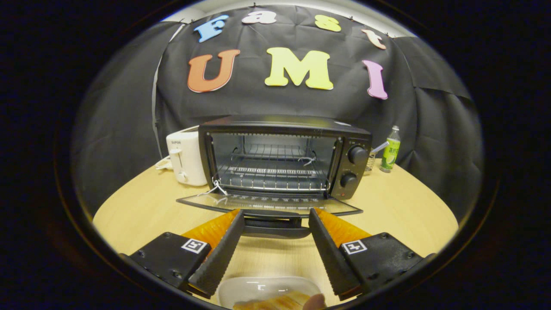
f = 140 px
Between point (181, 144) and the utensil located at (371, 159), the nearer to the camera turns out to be point (181, 144).
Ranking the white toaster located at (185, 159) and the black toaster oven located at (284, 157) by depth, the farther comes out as the black toaster oven.
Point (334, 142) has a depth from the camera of 24.6 centimeters.
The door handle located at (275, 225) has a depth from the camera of 14.4 centimeters.
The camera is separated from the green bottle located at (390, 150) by 41.0 centimeters.
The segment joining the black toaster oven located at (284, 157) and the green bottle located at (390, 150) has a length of 40.9 centimeters.
